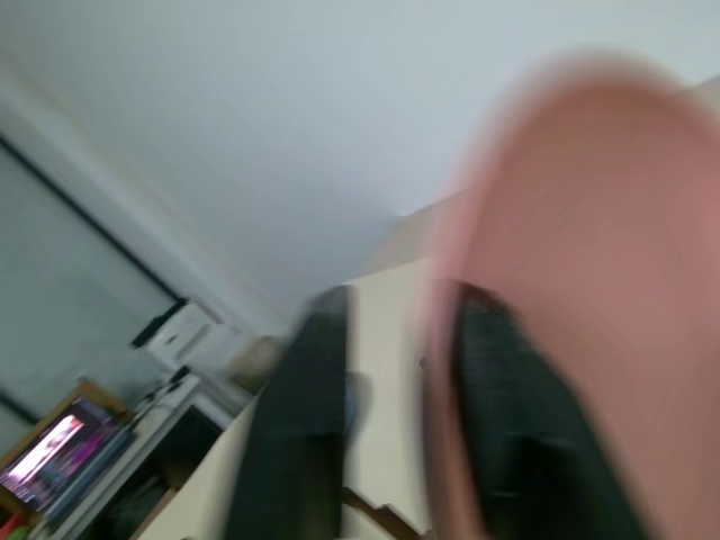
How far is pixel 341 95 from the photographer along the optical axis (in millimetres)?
811

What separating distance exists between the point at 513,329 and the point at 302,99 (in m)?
0.86

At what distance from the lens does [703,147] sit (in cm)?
15.8

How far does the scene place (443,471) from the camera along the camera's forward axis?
0.07 meters

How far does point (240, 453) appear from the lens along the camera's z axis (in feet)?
0.21

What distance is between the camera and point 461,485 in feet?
0.24

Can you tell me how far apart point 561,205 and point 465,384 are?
78 mm

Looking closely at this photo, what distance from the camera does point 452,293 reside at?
0.09 meters

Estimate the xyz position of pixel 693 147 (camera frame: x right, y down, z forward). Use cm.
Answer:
(12.2, -4.4, 15.7)

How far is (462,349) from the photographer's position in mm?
75

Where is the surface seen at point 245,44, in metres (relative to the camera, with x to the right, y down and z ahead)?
(-0.205, -0.427, 0.836)

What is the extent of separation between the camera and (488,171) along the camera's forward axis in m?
0.10

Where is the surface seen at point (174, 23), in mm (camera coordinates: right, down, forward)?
(-358, -493, 878)

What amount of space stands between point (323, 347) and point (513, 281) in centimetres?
6.0

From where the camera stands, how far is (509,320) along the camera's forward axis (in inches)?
3.15
